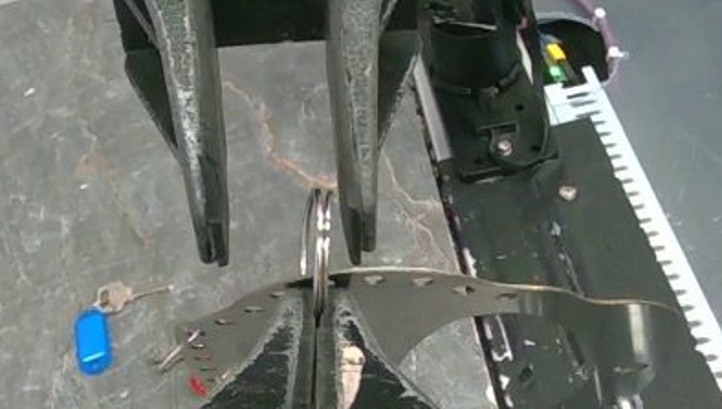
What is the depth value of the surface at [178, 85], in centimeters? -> 14.2 cm.
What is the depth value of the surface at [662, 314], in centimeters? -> 46.1 cm.
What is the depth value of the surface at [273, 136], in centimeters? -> 61.0 cm.
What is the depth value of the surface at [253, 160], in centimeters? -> 59.8 cm.
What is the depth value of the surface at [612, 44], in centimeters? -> 59.9 cm.
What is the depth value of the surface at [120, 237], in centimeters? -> 57.3 cm.
